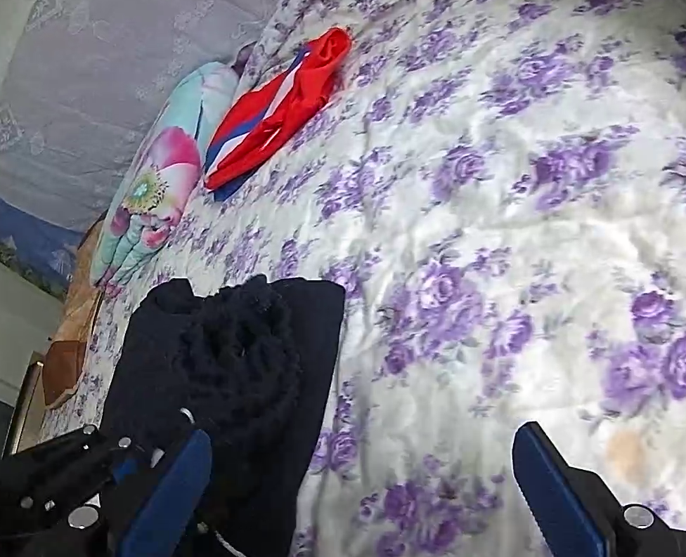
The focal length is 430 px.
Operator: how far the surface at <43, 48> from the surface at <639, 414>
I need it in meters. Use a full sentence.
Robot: The segment joining the surface at <43, 48> and the surface at <639, 414> has a length of 1.25 m.
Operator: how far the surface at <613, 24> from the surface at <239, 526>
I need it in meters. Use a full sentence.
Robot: The segment joining the surface at <613, 24> and the surface at <239, 526> has a length of 0.36 m.
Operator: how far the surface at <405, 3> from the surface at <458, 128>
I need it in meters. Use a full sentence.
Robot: The segment joining the surface at <405, 3> and the surface at <458, 128> has a length of 0.33 m.
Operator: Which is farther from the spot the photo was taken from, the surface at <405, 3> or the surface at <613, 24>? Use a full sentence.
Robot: Of the two, the surface at <405, 3> and the surface at <613, 24>, the farther is the surface at <405, 3>.
